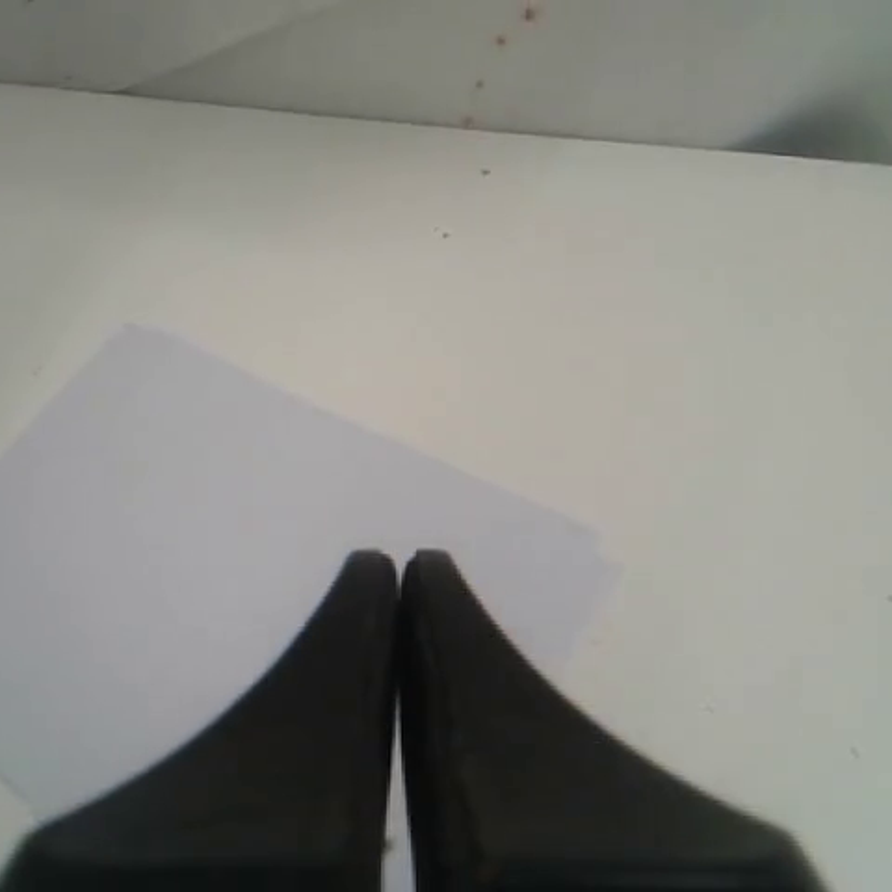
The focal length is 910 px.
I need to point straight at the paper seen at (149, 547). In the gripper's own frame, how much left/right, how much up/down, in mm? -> 109 to the left and 139 down
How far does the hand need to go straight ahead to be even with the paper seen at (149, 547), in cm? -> 28.2
